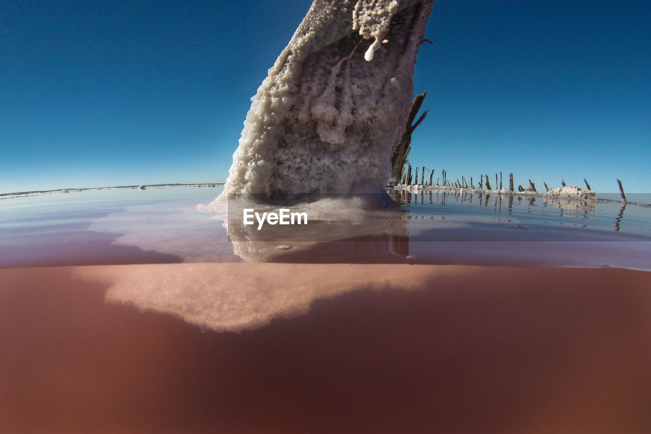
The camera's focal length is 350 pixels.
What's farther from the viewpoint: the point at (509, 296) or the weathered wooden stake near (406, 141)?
The weathered wooden stake near (406, 141)
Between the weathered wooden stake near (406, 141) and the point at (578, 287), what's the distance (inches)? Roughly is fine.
96 inches
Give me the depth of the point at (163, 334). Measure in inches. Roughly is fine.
20 inches
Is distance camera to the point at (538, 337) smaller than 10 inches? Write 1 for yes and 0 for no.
0
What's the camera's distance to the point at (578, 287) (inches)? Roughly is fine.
22 inches
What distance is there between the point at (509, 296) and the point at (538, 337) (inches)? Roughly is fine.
3 inches
